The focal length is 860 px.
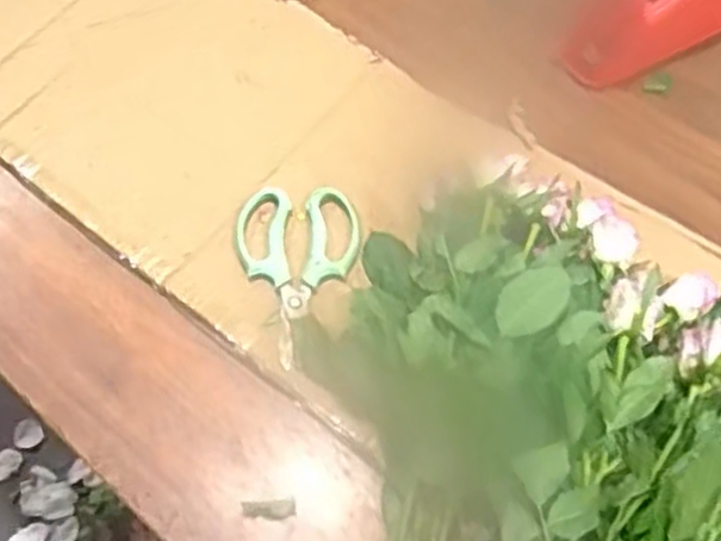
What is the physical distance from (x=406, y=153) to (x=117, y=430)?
345 mm

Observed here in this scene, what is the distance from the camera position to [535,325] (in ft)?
2.06

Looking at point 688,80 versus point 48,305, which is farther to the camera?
point 688,80

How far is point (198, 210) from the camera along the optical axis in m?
0.73

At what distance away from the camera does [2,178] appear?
750 millimetres

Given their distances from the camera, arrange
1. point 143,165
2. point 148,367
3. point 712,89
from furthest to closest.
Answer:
point 712,89, point 143,165, point 148,367

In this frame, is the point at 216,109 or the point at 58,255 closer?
the point at 58,255

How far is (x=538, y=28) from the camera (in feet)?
2.79

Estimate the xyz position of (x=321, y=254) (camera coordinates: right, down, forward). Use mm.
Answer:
(-33, -13, 711)

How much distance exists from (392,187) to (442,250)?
115 millimetres

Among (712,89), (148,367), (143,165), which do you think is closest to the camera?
(148,367)

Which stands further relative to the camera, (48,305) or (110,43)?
(110,43)

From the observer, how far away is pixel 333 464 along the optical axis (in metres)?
0.63

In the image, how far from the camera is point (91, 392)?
2.163ft

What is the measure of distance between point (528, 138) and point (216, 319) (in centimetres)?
32.5

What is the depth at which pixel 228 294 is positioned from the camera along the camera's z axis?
69.2cm

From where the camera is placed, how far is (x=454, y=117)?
2.612ft

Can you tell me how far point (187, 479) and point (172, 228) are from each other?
21.3 cm

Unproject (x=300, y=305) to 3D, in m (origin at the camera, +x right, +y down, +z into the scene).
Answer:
(-0.048, 0.028, 0.690)

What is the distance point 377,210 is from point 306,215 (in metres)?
0.06

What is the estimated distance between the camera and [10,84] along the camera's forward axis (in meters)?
0.81

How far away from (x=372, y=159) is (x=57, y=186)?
282 millimetres

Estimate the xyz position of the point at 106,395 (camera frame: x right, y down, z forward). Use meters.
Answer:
(-0.197, 0.097, 0.658)
